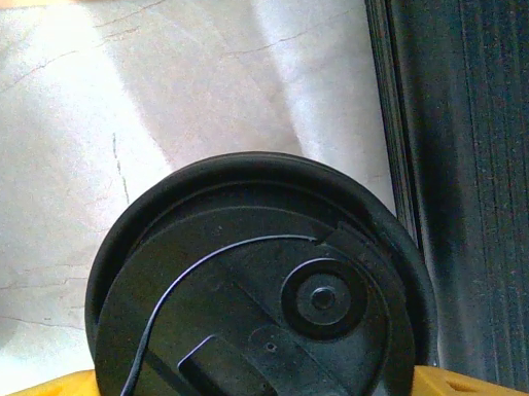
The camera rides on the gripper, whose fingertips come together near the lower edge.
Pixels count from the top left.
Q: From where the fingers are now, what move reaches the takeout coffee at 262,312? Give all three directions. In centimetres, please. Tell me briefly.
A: Should be 0 cm right, 2 cm up and 0 cm forward.
